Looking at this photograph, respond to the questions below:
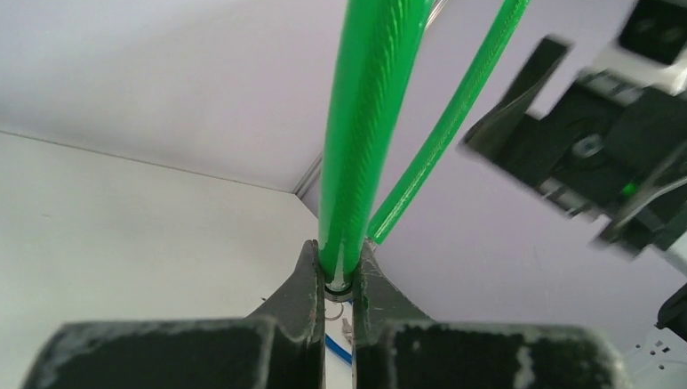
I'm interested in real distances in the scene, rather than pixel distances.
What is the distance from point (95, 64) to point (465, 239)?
2.629ft

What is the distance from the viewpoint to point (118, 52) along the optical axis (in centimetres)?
59.6

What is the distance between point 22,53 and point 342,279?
0.639 meters

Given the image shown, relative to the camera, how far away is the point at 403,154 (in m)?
1.018

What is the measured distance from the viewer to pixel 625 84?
0.871 ft

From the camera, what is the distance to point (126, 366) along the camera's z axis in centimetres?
3.2

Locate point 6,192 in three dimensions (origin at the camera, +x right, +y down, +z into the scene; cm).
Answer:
(-40.1, -0.2, 45.3)

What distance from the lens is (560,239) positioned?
80.3 centimetres

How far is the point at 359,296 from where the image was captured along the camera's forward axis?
93mm

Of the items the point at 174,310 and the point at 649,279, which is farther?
the point at 649,279

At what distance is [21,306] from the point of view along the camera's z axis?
0.352 metres

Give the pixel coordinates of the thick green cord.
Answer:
(357, 121)

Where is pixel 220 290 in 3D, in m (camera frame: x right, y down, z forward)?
(-0.178, 0.139, 0.551)

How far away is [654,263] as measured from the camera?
71.6 centimetres

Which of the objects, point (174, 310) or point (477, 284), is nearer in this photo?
point (174, 310)

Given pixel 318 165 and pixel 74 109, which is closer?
pixel 74 109

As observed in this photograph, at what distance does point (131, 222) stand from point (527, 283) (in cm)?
77.2

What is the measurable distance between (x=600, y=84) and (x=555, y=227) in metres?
0.620
